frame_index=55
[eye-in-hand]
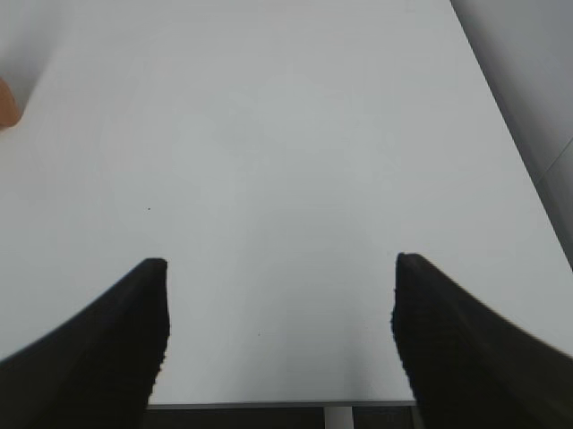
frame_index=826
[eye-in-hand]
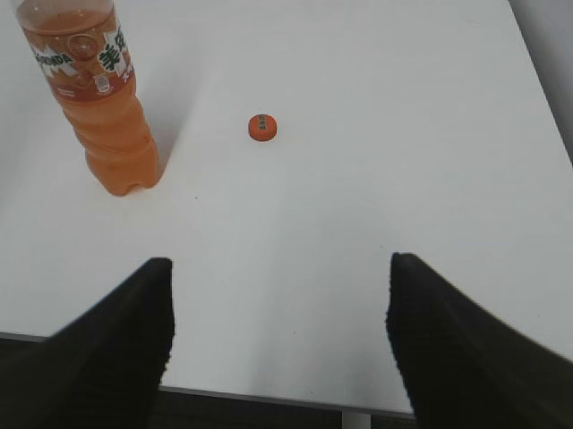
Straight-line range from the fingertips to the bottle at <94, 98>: 26.5cm.
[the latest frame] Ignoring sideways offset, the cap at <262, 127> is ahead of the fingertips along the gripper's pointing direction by 34.2cm.
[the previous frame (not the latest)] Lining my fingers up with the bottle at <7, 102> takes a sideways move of 26.7cm to the left.
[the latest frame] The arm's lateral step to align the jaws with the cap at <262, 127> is 1.6cm to the left.
